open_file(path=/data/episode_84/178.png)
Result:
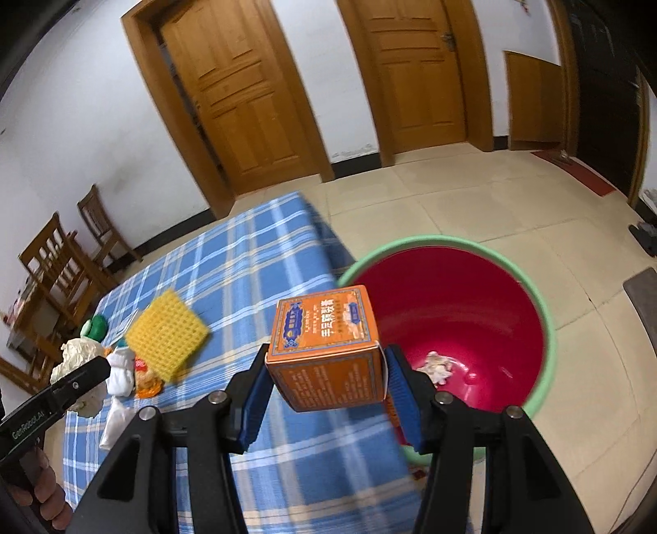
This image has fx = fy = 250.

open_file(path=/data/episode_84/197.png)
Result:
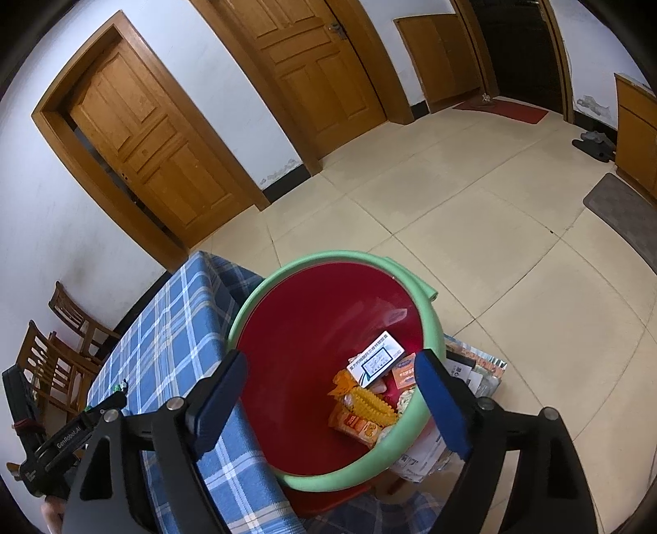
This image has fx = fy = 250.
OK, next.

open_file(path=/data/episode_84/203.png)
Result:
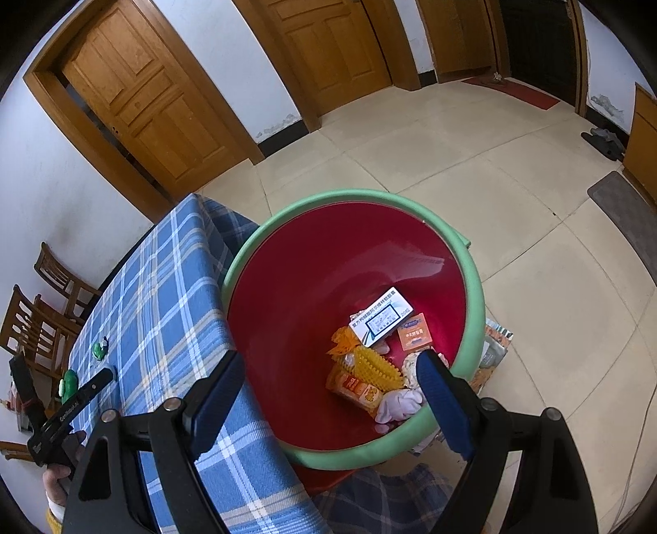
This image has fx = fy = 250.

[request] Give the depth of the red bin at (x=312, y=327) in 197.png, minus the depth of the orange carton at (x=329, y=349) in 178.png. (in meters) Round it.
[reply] 0.27
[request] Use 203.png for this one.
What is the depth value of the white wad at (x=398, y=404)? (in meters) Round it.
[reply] 0.31
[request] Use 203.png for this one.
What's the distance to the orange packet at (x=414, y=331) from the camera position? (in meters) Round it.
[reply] 0.35
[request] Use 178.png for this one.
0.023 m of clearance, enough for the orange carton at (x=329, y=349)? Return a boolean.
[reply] False
